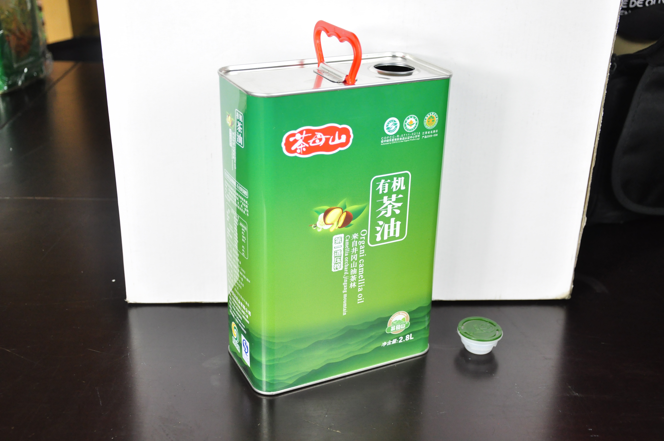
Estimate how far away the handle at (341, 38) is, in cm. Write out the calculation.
Edge pixels: (337, 26), (337, 82)
Actual span ≈ 4.1 cm
Span in the image = 82 - 26 = 56 px
Focal length ≈ 770 px
Distance = focal length * actual span / span in the image = 770 * 4.1 / 56 = 56.4 cm
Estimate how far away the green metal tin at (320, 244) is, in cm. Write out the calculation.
Edge pixels: (309, 59), (307, 385)
Actual span ≈ 26.3 cm
Span in the image = sqrt((309 - 307)^2 + (385 - 59)^2) = 326 px
Distance = focal length * actual span / span in the image = 770 * 26.3 / 326 = 62.1 cm
